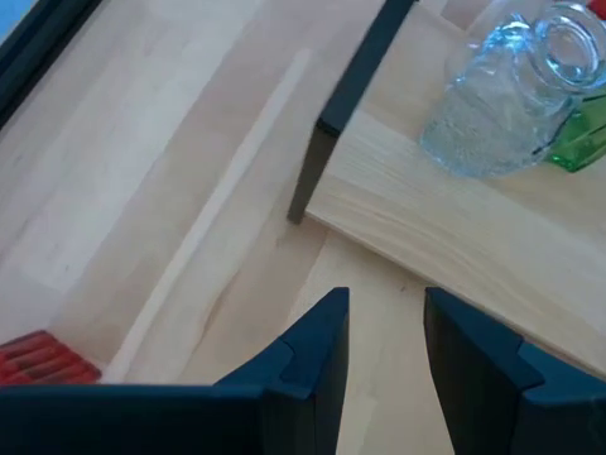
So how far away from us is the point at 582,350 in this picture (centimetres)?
29 cm

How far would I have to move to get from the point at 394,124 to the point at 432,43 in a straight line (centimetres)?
8 cm

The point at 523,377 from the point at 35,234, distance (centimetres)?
33 cm

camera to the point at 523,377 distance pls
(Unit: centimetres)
6 cm

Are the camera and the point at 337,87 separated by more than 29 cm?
nope

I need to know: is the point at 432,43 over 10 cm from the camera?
yep

